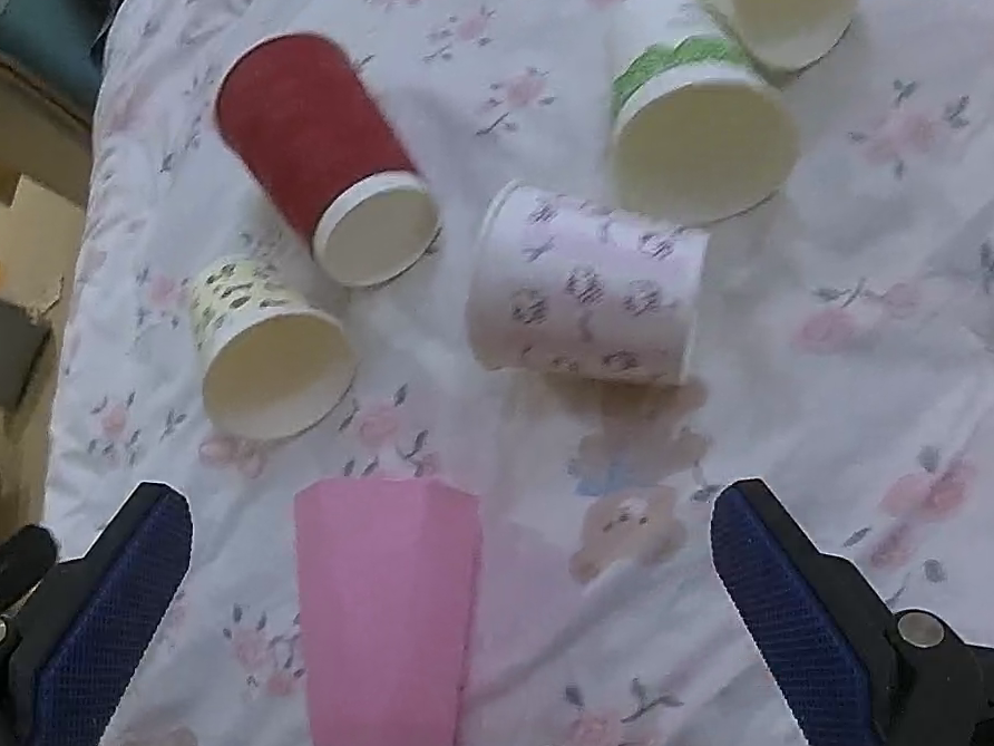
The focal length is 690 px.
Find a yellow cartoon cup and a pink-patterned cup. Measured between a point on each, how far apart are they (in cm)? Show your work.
Yellow cartoon cup: pixel (268, 345), depth ≈ 28.4 cm
Pink-patterned cup: pixel (591, 300), depth ≈ 21.1 cm
Offset across the image ≈ 12.2 cm
Depth offset = 28.4 − 21.1 = 7.3 cm
Total distance = √(offset across the image² + depth offset²) = √(12.2² + 7.3²) = 14.2 cm
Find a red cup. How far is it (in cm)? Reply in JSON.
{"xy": [323, 166], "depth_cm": 30.2}
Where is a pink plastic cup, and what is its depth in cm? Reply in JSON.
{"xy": [390, 618], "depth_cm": 20.6}
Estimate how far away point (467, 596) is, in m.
0.23
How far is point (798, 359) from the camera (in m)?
0.21
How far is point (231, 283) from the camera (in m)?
0.30
